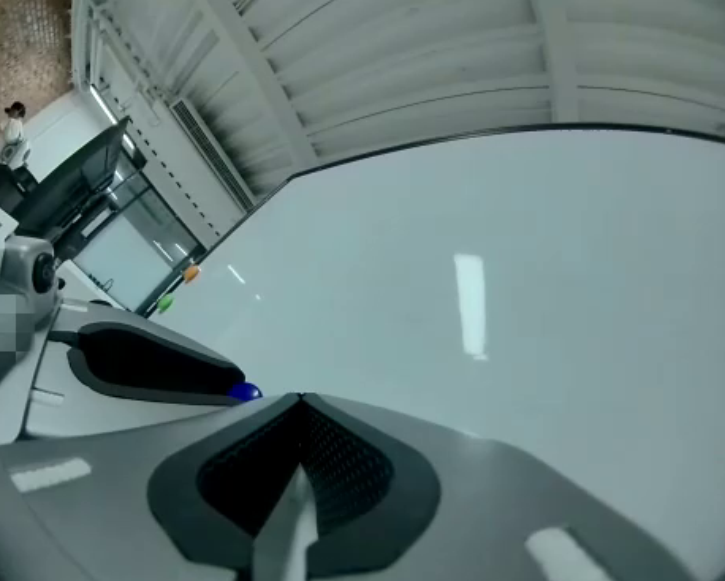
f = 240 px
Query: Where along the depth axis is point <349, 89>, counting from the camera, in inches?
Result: 49.6 inches.
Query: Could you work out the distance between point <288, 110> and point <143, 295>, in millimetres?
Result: I get 4065 millimetres.
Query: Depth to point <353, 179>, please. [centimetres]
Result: Looks like 32.6 centimetres.
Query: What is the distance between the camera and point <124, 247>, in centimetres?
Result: Point <124, 247> sits about 276.0 centimetres away.
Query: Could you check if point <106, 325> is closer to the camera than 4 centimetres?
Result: no
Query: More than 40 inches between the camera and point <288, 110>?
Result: yes
